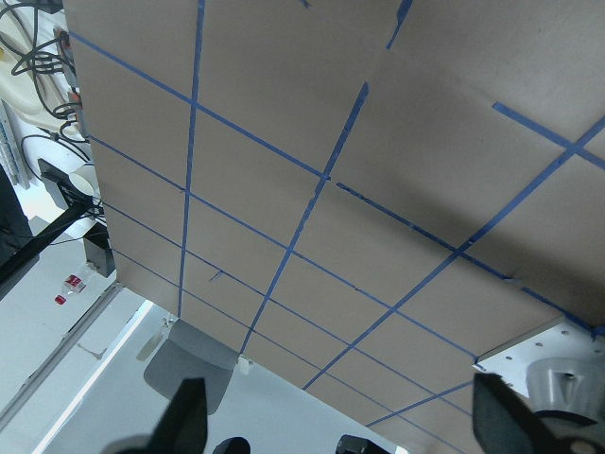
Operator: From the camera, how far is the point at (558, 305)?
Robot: 67.6 cm
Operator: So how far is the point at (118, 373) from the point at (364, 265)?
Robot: 206.1 cm
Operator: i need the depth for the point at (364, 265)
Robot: 82.0 cm
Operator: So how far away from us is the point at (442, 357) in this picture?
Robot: 93.2 cm
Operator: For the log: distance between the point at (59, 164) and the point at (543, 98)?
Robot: 120.5 cm
